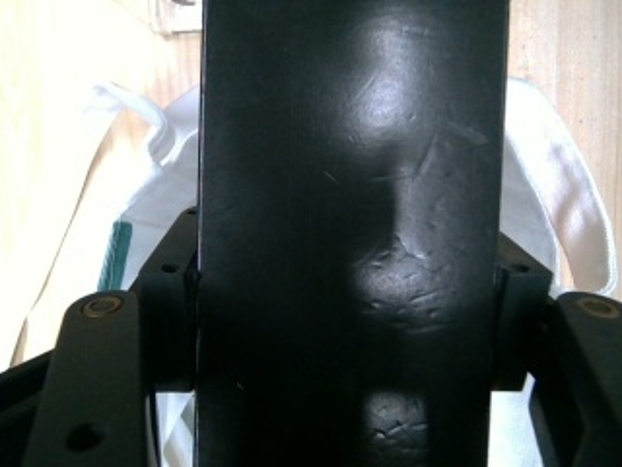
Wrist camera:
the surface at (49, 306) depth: 0.28 m.
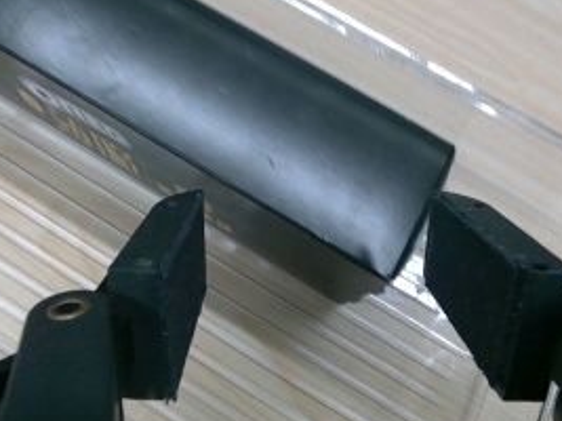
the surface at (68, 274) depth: 0.17 m.
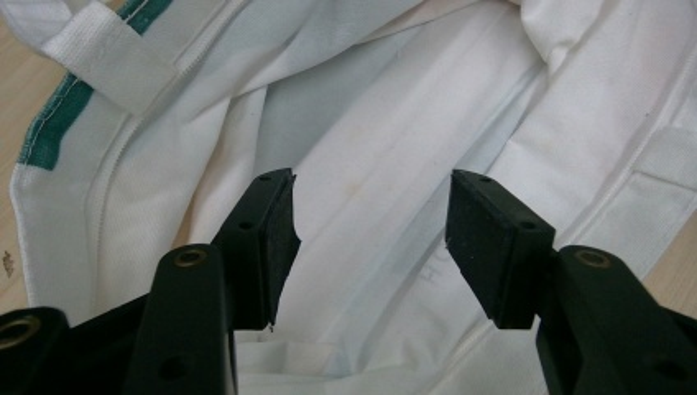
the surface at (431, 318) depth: 0.15 m.
